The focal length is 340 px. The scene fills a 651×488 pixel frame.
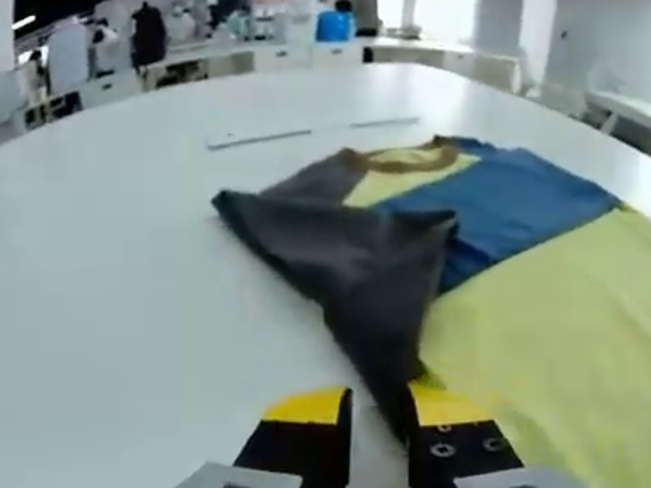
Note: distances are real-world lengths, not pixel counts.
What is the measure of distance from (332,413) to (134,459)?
3.70 inches

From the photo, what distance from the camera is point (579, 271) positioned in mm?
179

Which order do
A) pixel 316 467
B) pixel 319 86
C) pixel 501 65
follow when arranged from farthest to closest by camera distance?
pixel 501 65, pixel 319 86, pixel 316 467

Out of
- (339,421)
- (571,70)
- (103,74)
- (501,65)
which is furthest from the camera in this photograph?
(571,70)

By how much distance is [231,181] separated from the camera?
29.7cm

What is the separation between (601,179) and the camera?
12.20 inches

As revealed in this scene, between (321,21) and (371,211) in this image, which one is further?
(321,21)

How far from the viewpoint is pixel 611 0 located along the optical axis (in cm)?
213.6

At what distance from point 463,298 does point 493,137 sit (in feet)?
1.077

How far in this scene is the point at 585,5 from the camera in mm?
2478

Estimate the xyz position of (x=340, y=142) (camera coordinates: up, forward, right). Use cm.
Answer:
(11.3, 37.0, 1.5)

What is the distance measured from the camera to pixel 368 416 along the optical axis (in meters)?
0.132

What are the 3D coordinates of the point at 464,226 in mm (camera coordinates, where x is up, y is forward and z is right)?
(12, 220, 95)

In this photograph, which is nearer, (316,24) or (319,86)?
(319,86)

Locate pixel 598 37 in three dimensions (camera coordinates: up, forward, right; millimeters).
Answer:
(2530, 2527, 3134)

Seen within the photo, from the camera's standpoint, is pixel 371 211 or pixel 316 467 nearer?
pixel 316 467

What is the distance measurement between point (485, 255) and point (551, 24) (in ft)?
15.123

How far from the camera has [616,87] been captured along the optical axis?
71.46 inches

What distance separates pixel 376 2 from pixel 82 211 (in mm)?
4054

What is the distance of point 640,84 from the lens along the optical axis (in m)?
2.286

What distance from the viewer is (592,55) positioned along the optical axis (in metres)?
2.703

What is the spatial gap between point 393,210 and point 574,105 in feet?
11.723

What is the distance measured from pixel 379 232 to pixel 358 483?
13.9 cm
